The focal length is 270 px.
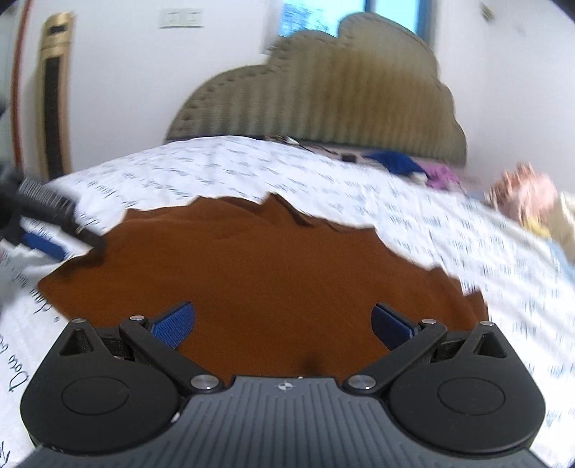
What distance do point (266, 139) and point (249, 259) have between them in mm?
952

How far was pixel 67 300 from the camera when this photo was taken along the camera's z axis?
183 millimetres

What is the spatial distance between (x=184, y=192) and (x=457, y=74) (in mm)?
2060

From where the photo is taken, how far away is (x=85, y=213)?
1.016ft

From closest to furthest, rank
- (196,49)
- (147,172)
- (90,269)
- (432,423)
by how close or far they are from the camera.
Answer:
(432,423), (90,269), (147,172), (196,49)

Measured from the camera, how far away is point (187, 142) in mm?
717

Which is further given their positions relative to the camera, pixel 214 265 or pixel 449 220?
pixel 449 220

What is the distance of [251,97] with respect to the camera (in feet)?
3.295

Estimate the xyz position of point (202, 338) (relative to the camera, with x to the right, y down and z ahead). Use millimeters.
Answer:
(-64, 75, 192)

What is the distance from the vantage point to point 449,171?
0.978 meters

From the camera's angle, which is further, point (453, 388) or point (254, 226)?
point (254, 226)

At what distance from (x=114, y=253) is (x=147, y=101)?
0.943 m

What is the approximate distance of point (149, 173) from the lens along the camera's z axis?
1.436ft

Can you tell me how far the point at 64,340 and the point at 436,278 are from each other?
34.9 centimetres

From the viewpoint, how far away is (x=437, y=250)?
37.8 centimetres

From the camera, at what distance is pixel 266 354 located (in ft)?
0.626

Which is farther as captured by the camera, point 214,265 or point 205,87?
point 205,87

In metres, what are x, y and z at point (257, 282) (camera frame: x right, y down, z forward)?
(-0.025, 0.039, 0.248)

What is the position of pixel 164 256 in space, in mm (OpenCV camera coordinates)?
(-120, 15, 248)

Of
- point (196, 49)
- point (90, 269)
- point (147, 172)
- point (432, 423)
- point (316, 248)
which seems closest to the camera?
point (432, 423)

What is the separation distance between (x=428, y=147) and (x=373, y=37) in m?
0.845

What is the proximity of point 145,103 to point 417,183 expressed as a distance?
1.138 meters

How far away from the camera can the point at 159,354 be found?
0.216 ft
